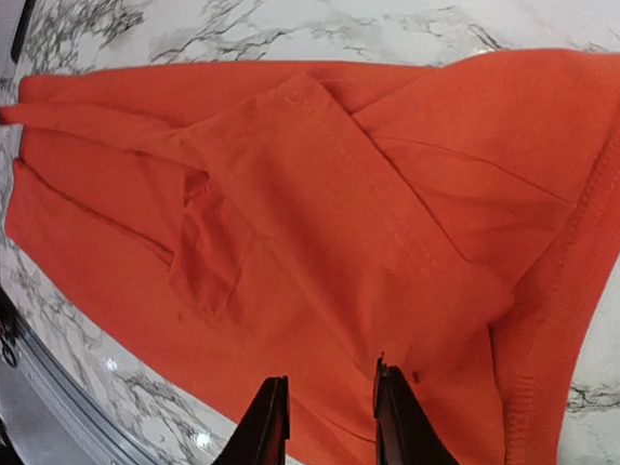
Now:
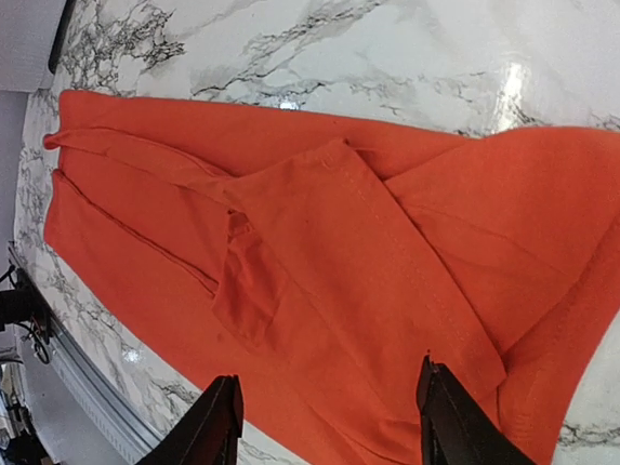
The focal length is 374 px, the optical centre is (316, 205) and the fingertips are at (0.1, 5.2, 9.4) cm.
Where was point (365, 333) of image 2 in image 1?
[338, 287]
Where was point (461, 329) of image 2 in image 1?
[446, 274]
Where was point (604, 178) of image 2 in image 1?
[592, 100]
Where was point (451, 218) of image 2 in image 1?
[427, 147]
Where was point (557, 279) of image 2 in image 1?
[553, 206]
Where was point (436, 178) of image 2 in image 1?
[408, 107]
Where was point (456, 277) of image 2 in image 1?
[435, 213]
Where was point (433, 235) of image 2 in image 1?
[407, 167]
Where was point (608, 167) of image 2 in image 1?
[594, 85]
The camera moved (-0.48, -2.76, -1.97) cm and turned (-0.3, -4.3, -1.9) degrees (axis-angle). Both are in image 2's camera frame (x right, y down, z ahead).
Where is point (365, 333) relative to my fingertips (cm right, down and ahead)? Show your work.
In image 1: (338, 287)
Lens distortion: too large to triangulate
Depth ~ 18.8 cm
Right of the camera ~ 2.6 cm
Down from the camera ~ 6.8 cm
From the fingertips = (right, down, depth) - fingertips = (2.6, 6.8, 18.8) - (0.1, 5.2, 9.4) = (2.5, 1.6, 9.4) cm
Between the fingers? no
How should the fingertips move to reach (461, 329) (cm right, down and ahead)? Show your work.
In image 1: (446, 274)
Lens distortion: too large to triangulate
Depth ~ 16.6 cm
Right of the camera ~ 7.1 cm
Down from the camera ~ 6.1 cm
From the fingertips = (right, down, depth) - fingertips = (7.1, 6.1, 16.6) - (0.1, 5.2, 9.4) = (7.0, 0.9, 7.2) cm
Between the fingers? no
